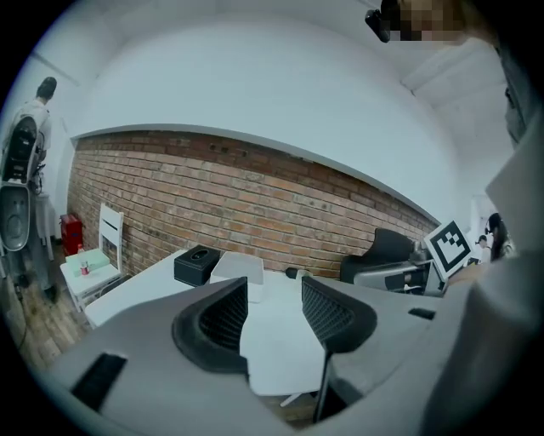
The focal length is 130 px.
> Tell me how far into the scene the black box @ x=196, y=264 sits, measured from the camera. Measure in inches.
16.3 in
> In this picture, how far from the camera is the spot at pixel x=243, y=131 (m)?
0.518 m
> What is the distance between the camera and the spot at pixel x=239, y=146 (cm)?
65.8 cm
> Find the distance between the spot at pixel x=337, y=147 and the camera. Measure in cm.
56.6 cm
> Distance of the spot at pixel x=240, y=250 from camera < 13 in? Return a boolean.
False
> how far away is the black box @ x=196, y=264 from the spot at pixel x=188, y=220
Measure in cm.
35.4 cm
